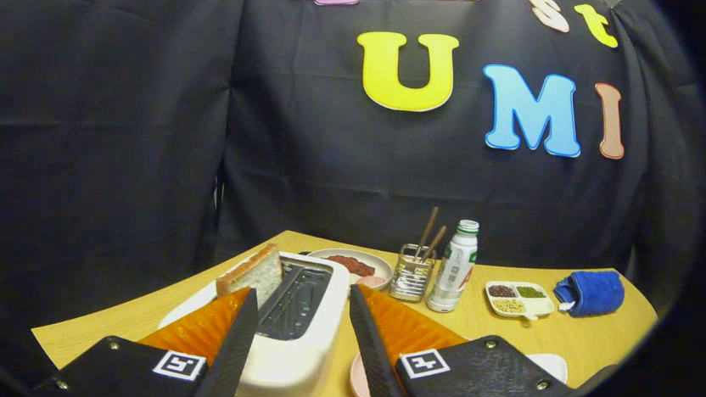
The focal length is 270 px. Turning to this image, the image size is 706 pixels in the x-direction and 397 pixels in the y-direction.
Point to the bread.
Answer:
[252,272]

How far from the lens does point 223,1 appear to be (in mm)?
634

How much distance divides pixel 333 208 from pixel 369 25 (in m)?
0.687

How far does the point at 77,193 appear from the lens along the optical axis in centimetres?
39.7

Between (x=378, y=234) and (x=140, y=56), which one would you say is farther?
(x=378, y=234)

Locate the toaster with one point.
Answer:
(291, 338)

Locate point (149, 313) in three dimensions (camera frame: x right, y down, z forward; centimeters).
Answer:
(-33.5, 24.8, 33.5)

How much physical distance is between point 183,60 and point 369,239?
85.5 centimetres

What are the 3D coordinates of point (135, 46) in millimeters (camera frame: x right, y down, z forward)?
(-557, -454, 428)

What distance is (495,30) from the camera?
0.628 m

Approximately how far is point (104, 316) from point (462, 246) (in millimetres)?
642

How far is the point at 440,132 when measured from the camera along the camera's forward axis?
74.0cm

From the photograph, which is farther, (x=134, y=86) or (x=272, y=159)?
(x=272, y=159)

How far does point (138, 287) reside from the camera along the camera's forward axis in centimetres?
59.2

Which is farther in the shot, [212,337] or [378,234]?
[378,234]

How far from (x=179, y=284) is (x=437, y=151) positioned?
0.756 m

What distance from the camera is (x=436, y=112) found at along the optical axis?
0.730 m

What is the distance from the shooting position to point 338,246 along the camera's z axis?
0.805 m

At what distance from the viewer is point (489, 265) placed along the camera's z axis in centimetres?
71.8
